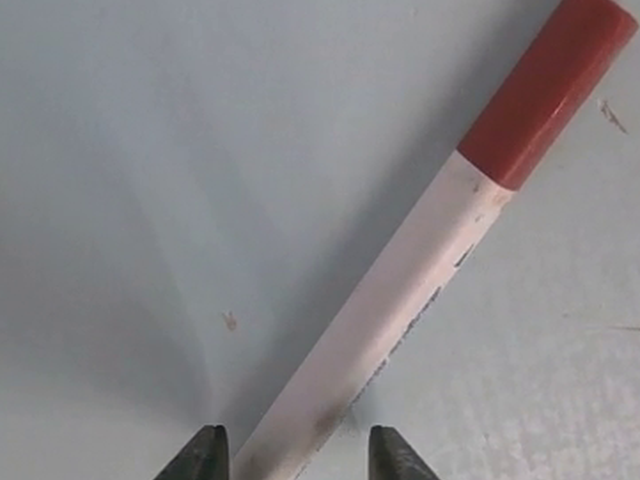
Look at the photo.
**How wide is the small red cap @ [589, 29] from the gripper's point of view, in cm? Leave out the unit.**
1.2

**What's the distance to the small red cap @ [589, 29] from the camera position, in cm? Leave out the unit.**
11.5

